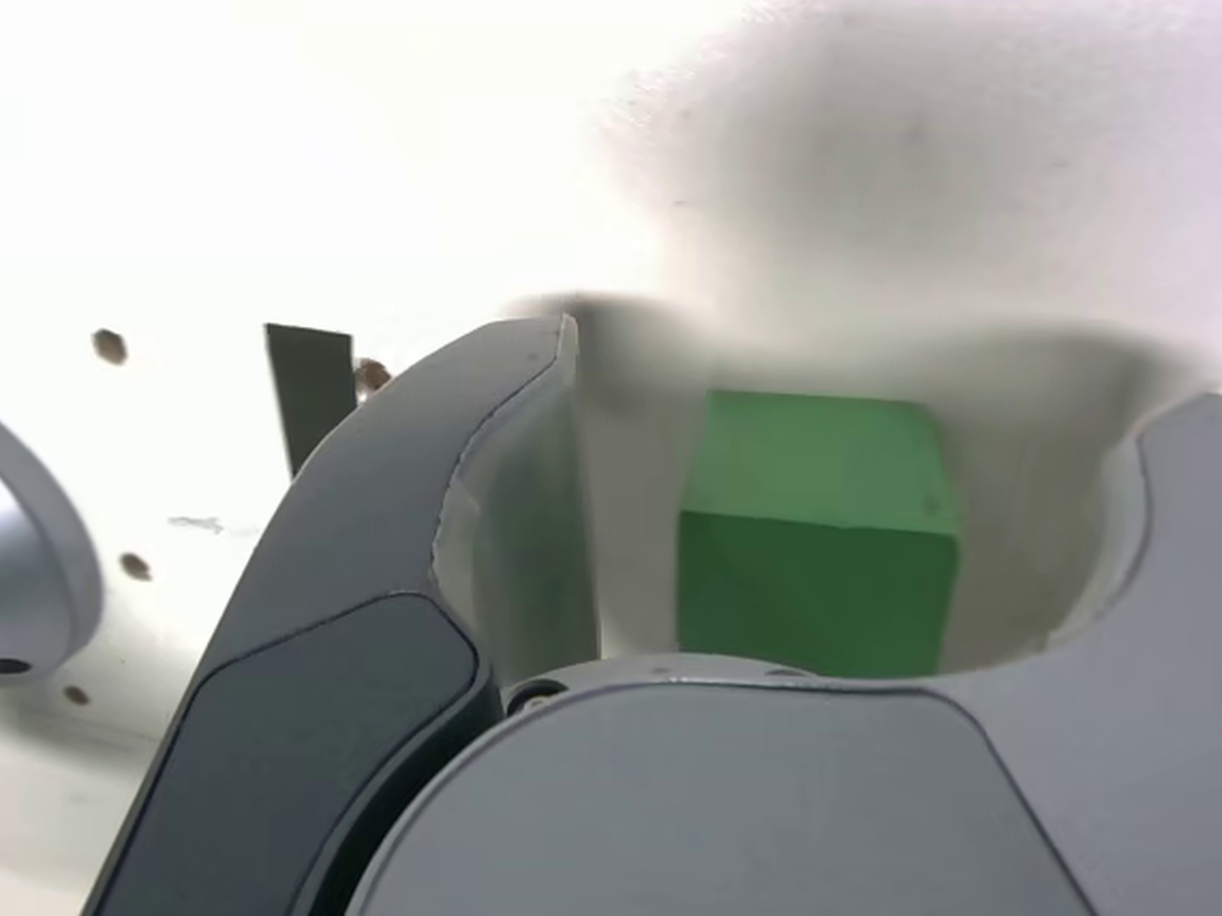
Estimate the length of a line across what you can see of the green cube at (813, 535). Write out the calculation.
True size ~ 3.8 cm
Edge pixels: (679, 527), (956, 544)
Size in the image = sqrt((956 - 679)**2 + (544 - 527)**2) = 278 px
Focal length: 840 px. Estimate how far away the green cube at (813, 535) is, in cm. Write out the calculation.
Depth = focal length * true size / size in the image = 840 * 3.8 / 278 = 11.5 cm
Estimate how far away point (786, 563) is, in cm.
12.1
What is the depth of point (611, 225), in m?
0.147
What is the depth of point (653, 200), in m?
0.143
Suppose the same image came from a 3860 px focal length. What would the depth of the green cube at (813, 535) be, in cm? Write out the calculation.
Depth = focal length * true size / size in the image = 3860 * 3.8 / 278 = 52.8 cm
